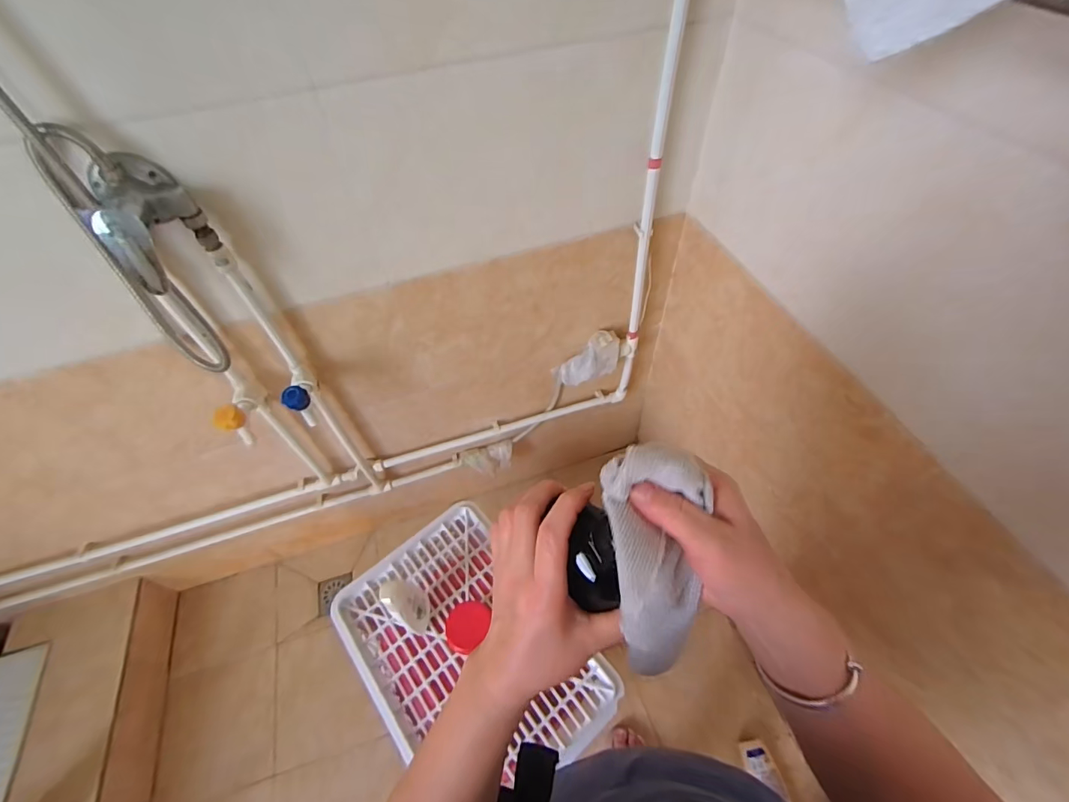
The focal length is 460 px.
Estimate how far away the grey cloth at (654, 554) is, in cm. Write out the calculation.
Opposite edges: (637, 444), (668, 669)
Real span ≈ 12.5 cm
Span in the image = sqrt((668 - 637)^2 + (669 - 444)^2) = 227 px
Distance = focal length * real span / span in the image = 460 * 12.5 / 227 = 25.3 cm
